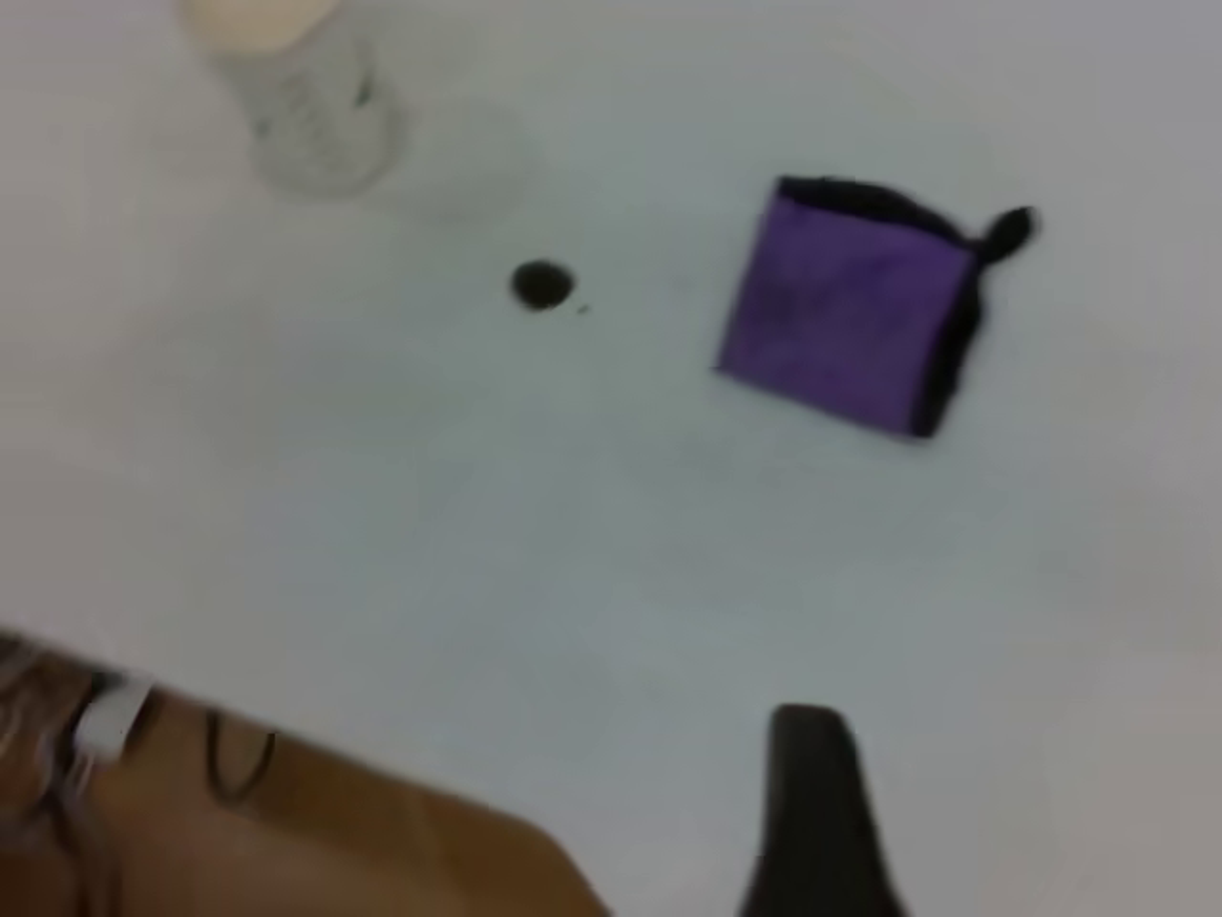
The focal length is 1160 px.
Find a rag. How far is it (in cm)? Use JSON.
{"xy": [856, 327], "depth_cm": 55.8}
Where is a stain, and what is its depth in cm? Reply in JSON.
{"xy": [541, 285], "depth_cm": 59.5}
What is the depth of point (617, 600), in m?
0.518
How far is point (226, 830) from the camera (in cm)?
114.3
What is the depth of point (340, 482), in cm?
55.5
